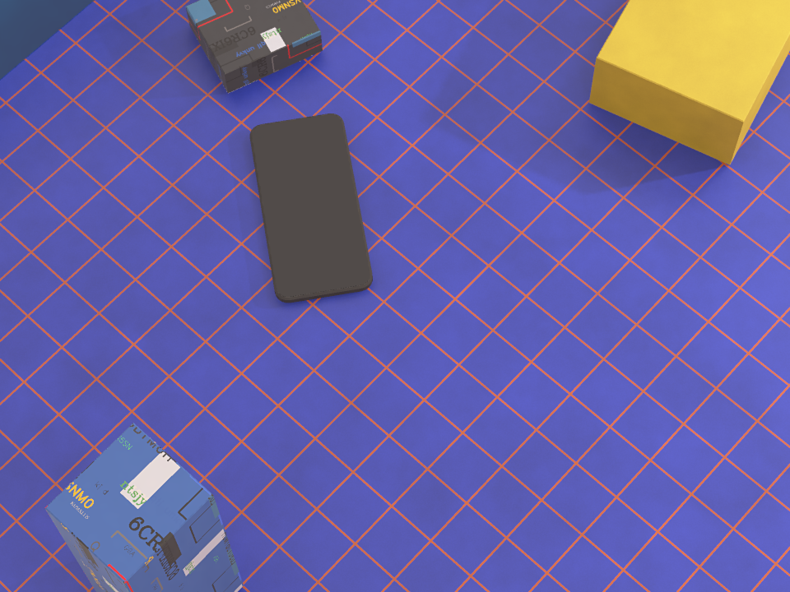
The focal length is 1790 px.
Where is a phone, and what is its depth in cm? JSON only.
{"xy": [310, 208], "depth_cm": 134.9}
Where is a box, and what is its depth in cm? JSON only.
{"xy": [253, 37], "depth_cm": 139.0}
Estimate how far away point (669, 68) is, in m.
1.329
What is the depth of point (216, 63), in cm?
139.1
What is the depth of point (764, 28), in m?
1.343
